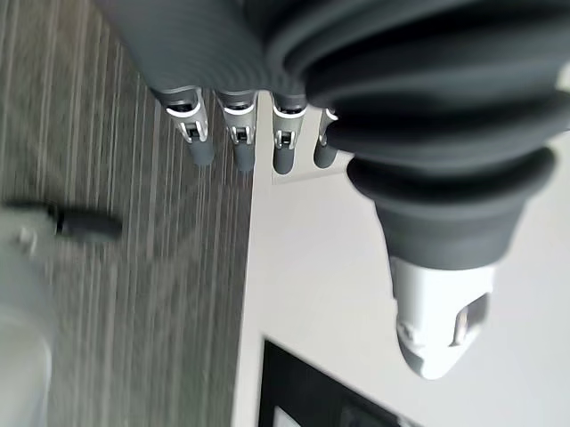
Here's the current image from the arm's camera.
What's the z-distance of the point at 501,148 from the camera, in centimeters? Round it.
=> It's about 5 centimeters away.
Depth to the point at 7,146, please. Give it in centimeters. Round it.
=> I'd say 47 centimeters.
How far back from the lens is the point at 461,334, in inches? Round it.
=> I'd estimate 3 inches.
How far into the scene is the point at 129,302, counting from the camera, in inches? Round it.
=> Somewhere near 24 inches.
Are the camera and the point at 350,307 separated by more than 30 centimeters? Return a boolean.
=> True
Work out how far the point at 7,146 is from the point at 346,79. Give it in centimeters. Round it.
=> Around 66 centimeters, point to point.
